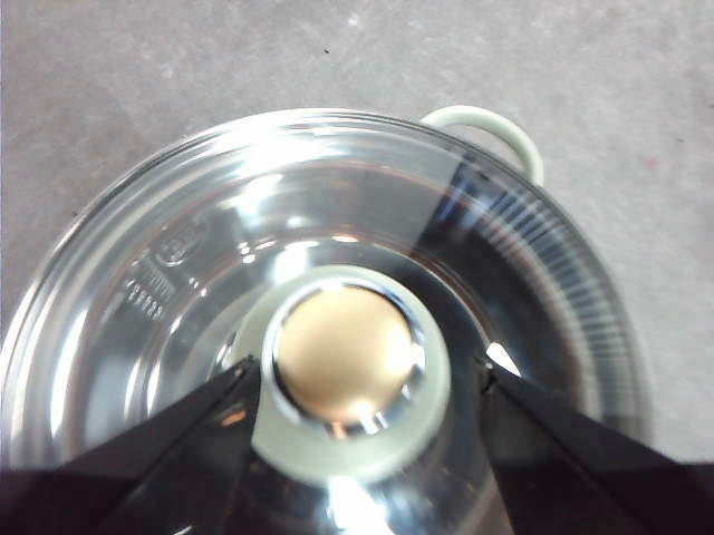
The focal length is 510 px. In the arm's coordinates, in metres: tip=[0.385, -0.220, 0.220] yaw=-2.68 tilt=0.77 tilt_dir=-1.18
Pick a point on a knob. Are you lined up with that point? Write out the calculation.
Knob: at (340, 466)
Going straight down, the gripper lands at: (363, 376)
Error right in the picture ≈ -0.006 m
Error up in the picture ≈ -0.023 m
Picture right, in the arm's axes = (cos(yaw), sin(yaw)) = (cos(-2.68), sin(-2.68)) = (-0.895, -0.445)
Picture up, in the arm's axes = (-sin(yaw), cos(yaw)) = (0.445, -0.895)
Move = error right × picture right + error up × picture up = -0.006 × (-0.895, -0.445) + (-0.023) × (0.445, -0.895) = (-0.005, 0.023) m
New position = tip + move = (0.385, -0.220) + (-0.005, 0.023) = (0.380, -0.197) m
Distance to move = √((-0.005)² + 0.023²) = 0.024 m
Lined up (within 0.02 m)? 0.024 ≥ 0.02, so no
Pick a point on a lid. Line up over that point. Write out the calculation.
Lid: at (202, 256)
Going straight down, the gripper lands at: (363, 376)
Error right in the picture ≈ -0.071 m
Error up in the picture ≈ 0.071 m
Picture right, in the arm's axes = (cos(yaw), sin(yaw)) = (cos(-2.68), sin(-2.68)) = (-0.895, -0.445)
Picture up, in the arm's axes = (-sin(yaw), cos(yaw)) = (0.445, -0.895)
Move = error right × picture right + error up × picture up = -0.071 × (-0.895, -0.445) + 0.071 × (0.445, -0.895) = (0.095, -0.032) m
New position = tip + move = (0.385, -0.220) + (0.095, -0.032) = (0.480, -0.252) m
Distance to move = √(0.095² + (-0.032)²) = 0.100 m
Lined up to begin with (within 0.02 m)? 0.100 ≥ 0.02, so no
